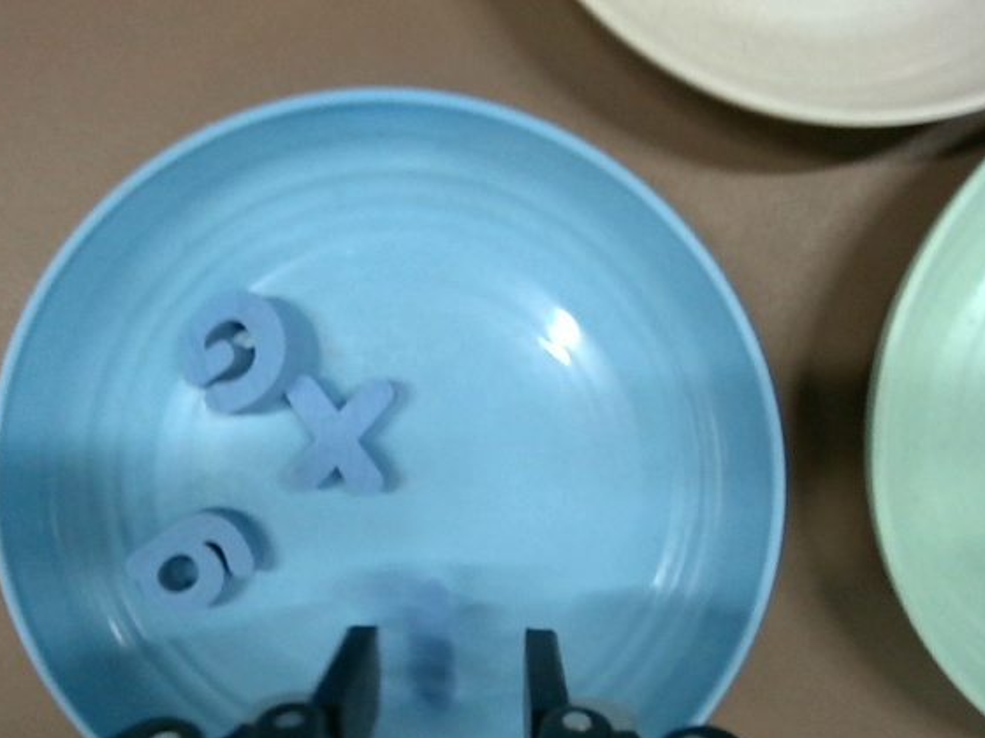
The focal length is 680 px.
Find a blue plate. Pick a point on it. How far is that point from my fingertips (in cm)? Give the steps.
Where the fingertips would meet: at (450, 686), depth ≈ 16.4 cm
Blue plate: at (591, 264), depth ≈ 18.1 cm
Forward = object depth − fingertip depth = 18.1 − 16.4 = 1.7 cm
Right of the fingertips ≈ 3.7 cm
Down from the fingertips ≈ -10.6 cm
Total distance = √(forward² + right² + down²) = √(1.7² + 3.7² + (-10.6)²) = 11.4 cm
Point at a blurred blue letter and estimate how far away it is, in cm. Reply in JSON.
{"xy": [435, 642], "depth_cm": 19.5}
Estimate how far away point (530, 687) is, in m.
0.13
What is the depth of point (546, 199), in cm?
17.5
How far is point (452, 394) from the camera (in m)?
0.19
